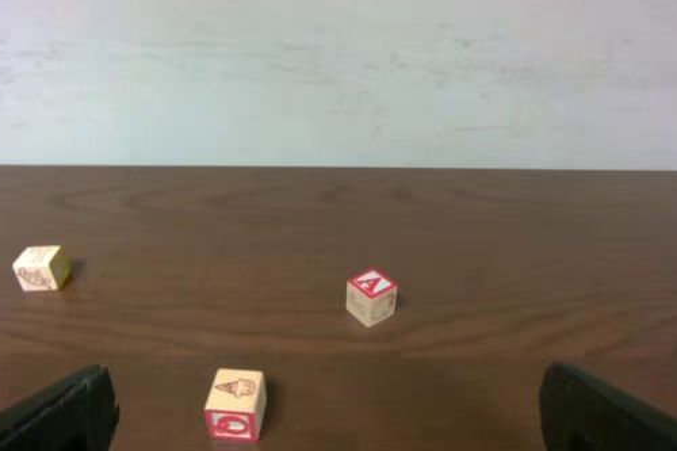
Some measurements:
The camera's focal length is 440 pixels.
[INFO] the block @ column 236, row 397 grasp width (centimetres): 3
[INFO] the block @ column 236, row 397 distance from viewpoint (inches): 10
